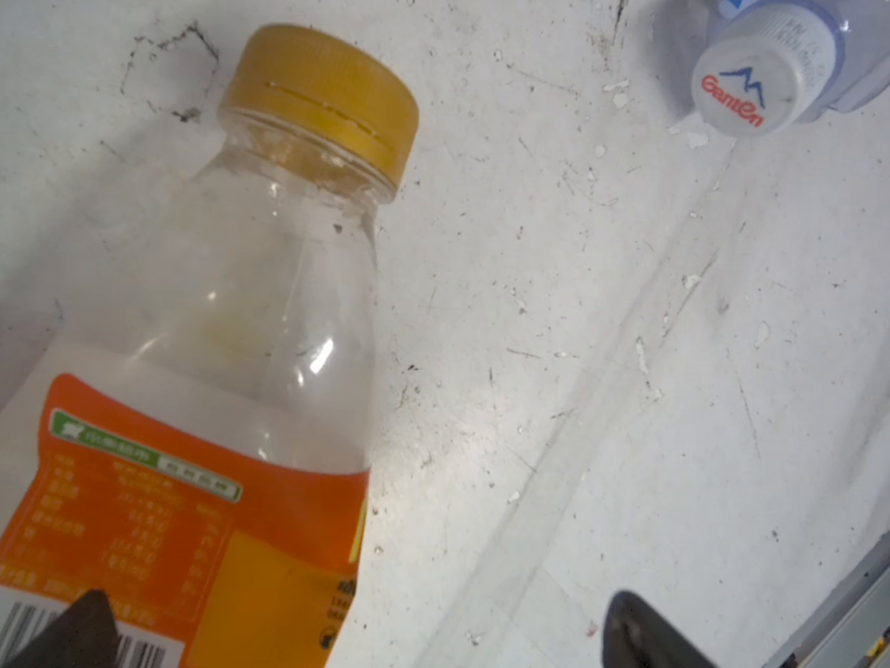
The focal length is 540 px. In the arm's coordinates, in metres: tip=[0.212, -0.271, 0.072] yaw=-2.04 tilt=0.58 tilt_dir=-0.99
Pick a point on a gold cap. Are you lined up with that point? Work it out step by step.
Gold cap: at (307, 78)
Where the gripper would land: (332, 579)
Gap right in the picture ~ -0.008 m
Gap up in the picture ~ 0.095 m
Picture right, in the arm's axes = (cos(yaw), sin(yaw)) = (cos(-2.04), sin(-2.04)) = (-0.452, -0.892)
Picture up, in the arm's axes = (-sin(yaw), cos(yaw)) = (0.892, -0.452)
Move = gap right * picture right + gap up * picture up = -0.008 * (-0.452, -0.892) + 0.095 * (0.892, -0.452) = (0.088, -0.036) m
Target = tip + move = (0.212, -0.271) + (0.088, -0.036) = (0.300, -0.307) m
Distance to move = sqrt(0.088**2 + (-0.036)**2) = 0.095 m
Lined up (within 0.02 m)? 0.095 >= 0.02, so no
